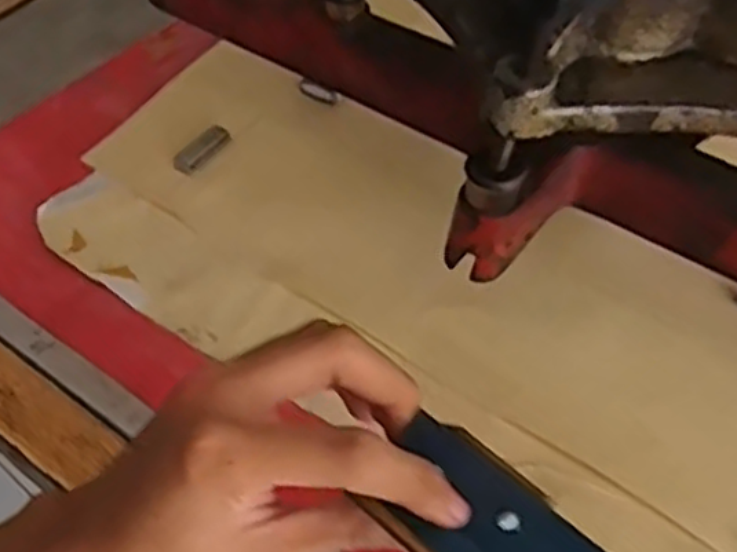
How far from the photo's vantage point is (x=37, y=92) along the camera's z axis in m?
0.517

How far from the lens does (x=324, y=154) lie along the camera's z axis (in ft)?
1.629

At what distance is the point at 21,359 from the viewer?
400 mm

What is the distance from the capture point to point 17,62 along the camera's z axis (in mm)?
536

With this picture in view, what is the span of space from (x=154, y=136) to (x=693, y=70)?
0.280 metres

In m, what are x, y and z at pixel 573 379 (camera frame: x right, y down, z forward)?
(0.092, 0.048, 0.420)

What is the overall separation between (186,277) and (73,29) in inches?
9.52

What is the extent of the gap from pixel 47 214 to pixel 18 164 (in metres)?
0.046

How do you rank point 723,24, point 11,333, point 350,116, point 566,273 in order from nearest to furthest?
point 723,24 → point 11,333 → point 566,273 → point 350,116

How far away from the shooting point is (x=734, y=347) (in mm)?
434

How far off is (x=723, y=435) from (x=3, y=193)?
36.7 cm

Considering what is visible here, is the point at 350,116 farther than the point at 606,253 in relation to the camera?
Yes

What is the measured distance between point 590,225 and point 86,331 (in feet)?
0.857

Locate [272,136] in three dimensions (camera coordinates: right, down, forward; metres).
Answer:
(-0.056, -0.079, 0.505)

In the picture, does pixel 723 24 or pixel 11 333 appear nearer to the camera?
pixel 723 24

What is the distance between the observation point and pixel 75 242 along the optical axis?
43.5cm

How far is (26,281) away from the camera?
422mm

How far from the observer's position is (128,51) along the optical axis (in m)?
0.549

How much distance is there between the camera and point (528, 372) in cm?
42.0

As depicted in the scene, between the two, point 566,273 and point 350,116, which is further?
point 350,116

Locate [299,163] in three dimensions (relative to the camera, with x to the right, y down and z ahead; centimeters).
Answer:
(-3.9, -6.2, 48.9)

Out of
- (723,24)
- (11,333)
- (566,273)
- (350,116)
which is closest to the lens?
(723,24)

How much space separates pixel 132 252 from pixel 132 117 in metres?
0.107
